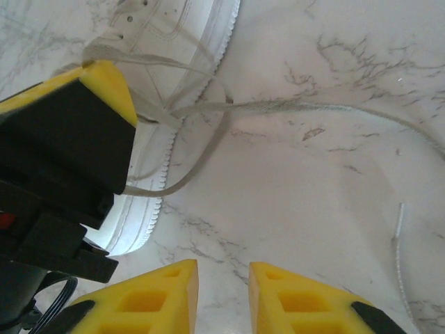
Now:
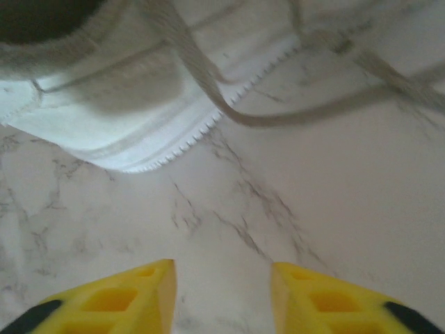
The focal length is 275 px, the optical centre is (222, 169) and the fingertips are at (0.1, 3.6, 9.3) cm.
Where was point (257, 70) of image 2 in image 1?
[163, 157]
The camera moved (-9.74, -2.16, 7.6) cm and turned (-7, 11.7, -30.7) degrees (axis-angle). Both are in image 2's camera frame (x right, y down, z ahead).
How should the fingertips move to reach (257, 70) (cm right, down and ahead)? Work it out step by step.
In image 1: (163, 157)
Lens distortion: small
Without the rotation = (163, 157) rotated by (7, -11.7, 30.7) degrees = (127, 76)
Disparity in x = 127 - 257 = -130 px
Pixels from centre = 127 - 222 = -95 px
Depth = (focal length × move right - pixels from centre × move ahead) / disparity = (275 × (-9.74) - (-95) × 7.6) / (-130) = (-2678.5 - (-722)) / (-130) = -1956.5 / (-130) = 15.1 cm
Right of the camera = (x - centre x) × depth / focal length = (257 - 222) × 15.1 / 275 = 1.9 cm
Down from the camera = (y - centre y) × depth / focal length = (70 - 169) × 15.1 / 275 = -5.4 cm
Offset = (right, down, depth) - fingertips = (1.9, -5.4, 15.1) - (0.1, 3.6, 9.3) = (1.8, -9.0, 5.8) cm
Between the fingers? no
